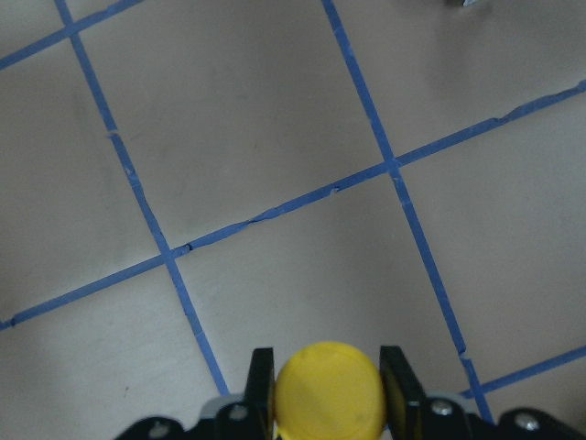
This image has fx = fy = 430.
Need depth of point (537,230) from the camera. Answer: About 0.408 m
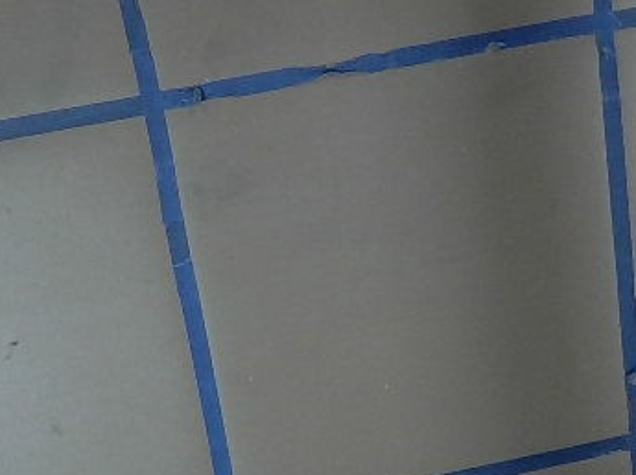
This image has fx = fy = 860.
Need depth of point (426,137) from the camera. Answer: About 0.452 m
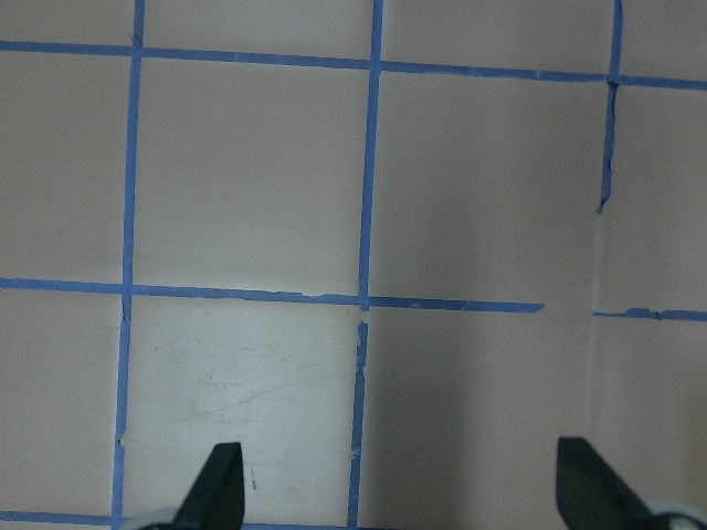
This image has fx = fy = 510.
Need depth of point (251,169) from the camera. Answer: About 0.519 m
